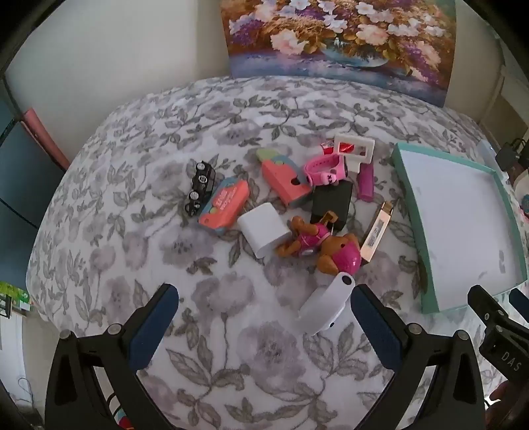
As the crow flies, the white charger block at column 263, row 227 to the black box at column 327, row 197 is 3.0 inches.
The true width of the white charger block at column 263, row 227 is 1.6 inches.
